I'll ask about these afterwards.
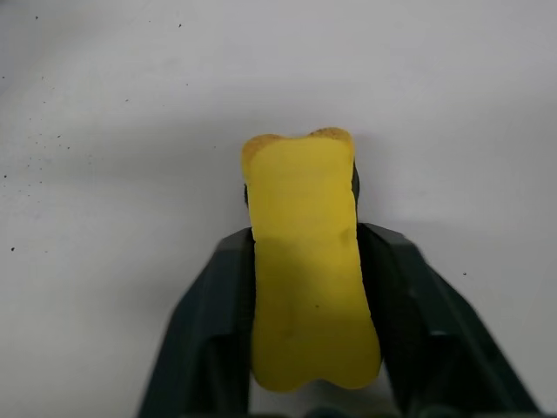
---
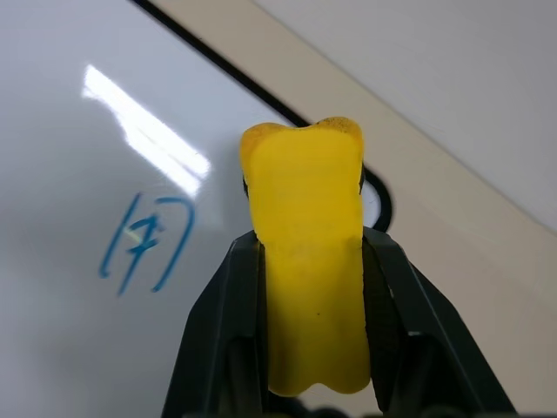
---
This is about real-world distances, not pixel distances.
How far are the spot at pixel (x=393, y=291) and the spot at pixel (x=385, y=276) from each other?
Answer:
0.4 cm
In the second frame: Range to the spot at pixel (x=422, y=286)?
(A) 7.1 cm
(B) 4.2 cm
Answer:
A
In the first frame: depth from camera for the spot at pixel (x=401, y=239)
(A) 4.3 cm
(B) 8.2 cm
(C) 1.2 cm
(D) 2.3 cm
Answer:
B
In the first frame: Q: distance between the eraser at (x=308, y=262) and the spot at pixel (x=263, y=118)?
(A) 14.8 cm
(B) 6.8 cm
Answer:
B
